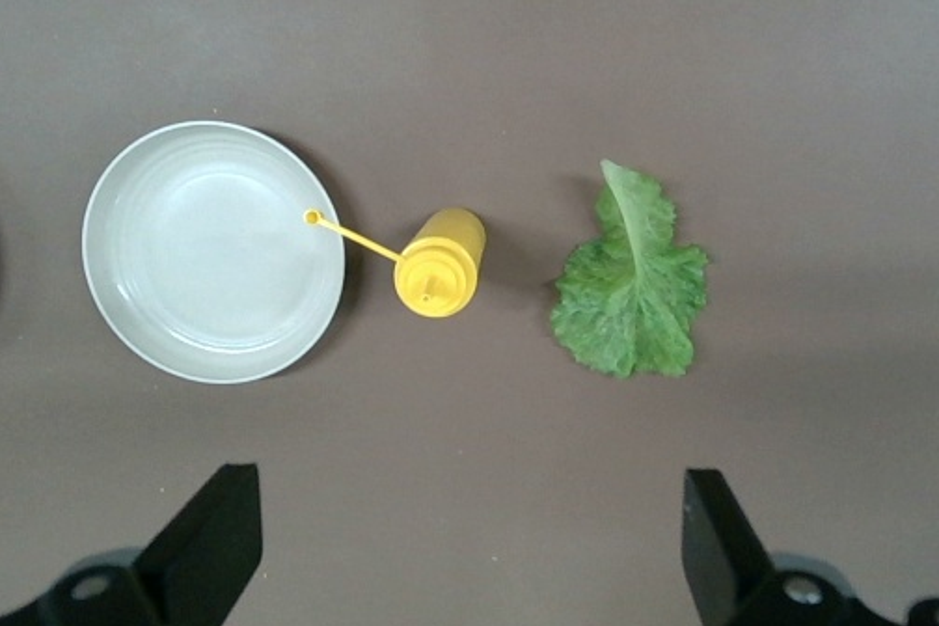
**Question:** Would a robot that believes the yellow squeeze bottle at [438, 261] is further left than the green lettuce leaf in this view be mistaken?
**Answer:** no

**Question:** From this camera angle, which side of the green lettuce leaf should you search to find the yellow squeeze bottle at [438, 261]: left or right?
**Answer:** left

